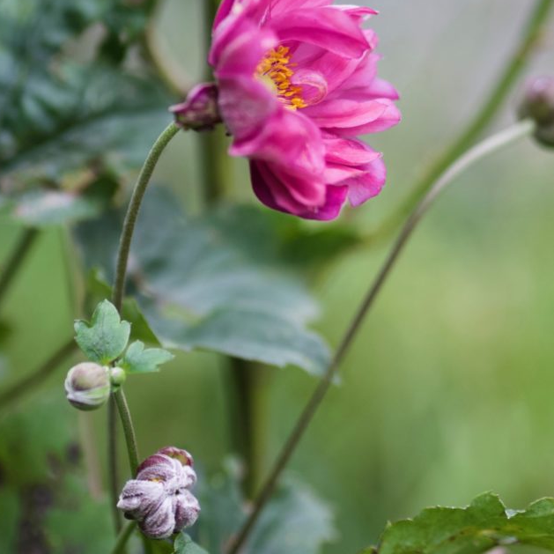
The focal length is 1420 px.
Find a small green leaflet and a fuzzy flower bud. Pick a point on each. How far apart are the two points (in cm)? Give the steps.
Small green leaflet: pixel (103, 334), depth: about 28.4 cm
Fuzzy flower bud: pixel (162, 494), depth: about 28.0 cm
Difference across the image: about 3.3 cm
Depth difference = 28.4 - 28.0 = 0.4 cm
Total distance = sqrt(difference across the image^2 + depth difference^2) = sqrt(3.3^2 + 0.4^2) = 3.3 cm
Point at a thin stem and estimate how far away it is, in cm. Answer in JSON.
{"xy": [364, 310], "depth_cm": 36.0}
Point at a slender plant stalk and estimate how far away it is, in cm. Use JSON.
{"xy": [120, 395], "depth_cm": 28.3}
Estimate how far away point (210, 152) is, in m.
0.49
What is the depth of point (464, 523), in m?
0.32
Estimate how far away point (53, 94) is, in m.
0.43
